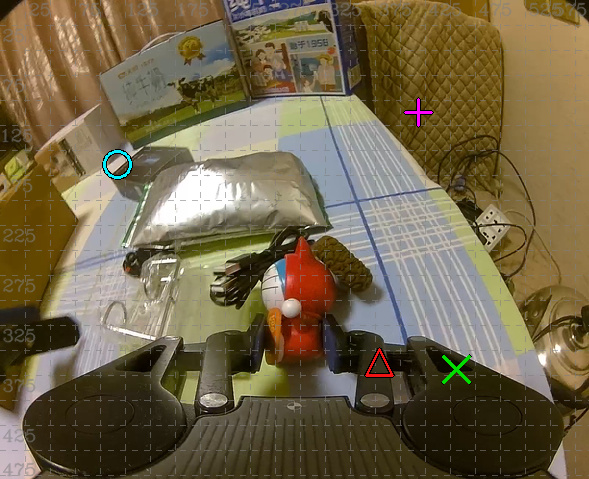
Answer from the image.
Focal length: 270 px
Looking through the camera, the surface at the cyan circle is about 48.8 cm away.
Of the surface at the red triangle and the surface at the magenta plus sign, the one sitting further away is the surface at the magenta plus sign.
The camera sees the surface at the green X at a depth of 6.7 cm.
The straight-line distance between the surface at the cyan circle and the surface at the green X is 64.3 cm.
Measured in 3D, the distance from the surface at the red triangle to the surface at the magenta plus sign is 65.5 cm.
